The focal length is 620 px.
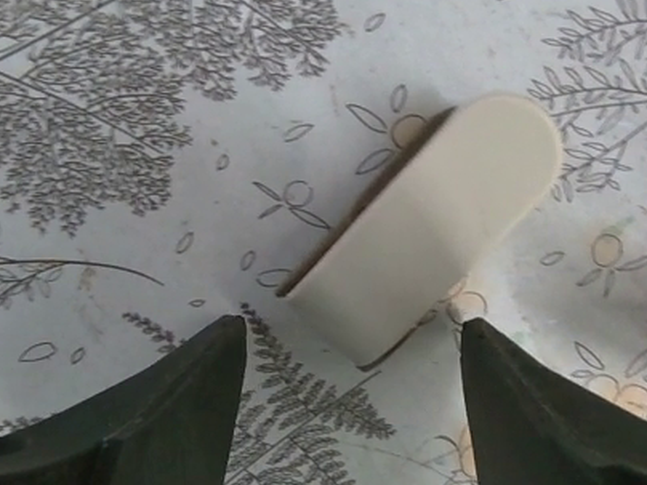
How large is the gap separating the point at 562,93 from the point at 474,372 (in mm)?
74

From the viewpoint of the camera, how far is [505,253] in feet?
0.507

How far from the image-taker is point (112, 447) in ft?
0.250

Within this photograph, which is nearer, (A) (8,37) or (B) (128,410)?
(B) (128,410)

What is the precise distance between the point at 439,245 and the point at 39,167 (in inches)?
3.81

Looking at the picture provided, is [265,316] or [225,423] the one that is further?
[265,316]

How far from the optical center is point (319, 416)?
15.4 cm

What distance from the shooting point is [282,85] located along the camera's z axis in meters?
0.153

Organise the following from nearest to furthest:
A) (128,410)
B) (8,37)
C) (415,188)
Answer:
(128,410)
(415,188)
(8,37)

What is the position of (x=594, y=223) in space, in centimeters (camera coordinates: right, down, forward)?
(6.9, -0.5, 15.5)

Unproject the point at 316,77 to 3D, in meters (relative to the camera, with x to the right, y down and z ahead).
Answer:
(-0.002, -0.040, 0.153)

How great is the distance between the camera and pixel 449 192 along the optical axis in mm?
117

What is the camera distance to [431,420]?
0.155 meters

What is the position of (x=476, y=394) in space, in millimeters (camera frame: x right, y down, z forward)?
(33, 32, 131)

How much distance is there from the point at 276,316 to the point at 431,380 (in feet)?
0.138

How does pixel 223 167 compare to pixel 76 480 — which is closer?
pixel 76 480

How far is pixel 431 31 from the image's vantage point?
0.153 meters

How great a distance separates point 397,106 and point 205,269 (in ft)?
0.202

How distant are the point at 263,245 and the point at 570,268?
0.078 metres

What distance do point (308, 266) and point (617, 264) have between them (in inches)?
3.11

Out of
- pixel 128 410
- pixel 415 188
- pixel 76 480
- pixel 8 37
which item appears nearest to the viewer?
pixel 76 480

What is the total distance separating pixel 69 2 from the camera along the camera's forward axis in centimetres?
15.1

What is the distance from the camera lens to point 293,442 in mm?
154
